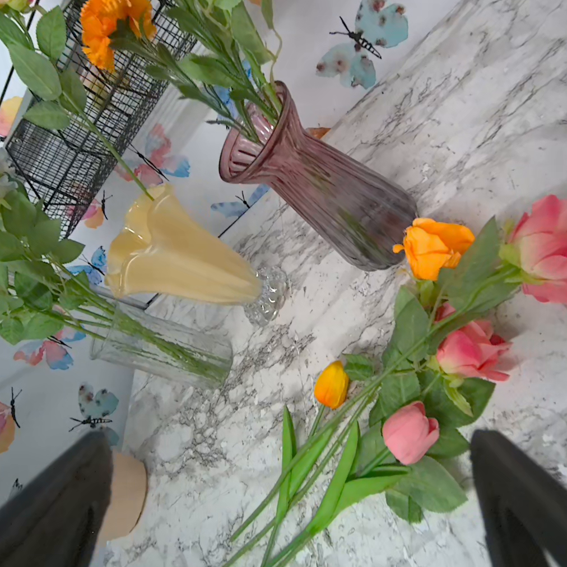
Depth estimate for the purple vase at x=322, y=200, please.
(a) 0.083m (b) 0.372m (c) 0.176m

b

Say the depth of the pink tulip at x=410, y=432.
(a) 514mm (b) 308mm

b

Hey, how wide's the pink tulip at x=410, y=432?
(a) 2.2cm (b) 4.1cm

b

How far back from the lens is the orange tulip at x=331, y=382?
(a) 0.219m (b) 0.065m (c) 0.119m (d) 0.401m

d

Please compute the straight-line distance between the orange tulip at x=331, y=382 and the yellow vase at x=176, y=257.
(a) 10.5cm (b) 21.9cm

b

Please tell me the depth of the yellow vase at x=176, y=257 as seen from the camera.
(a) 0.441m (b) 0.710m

a

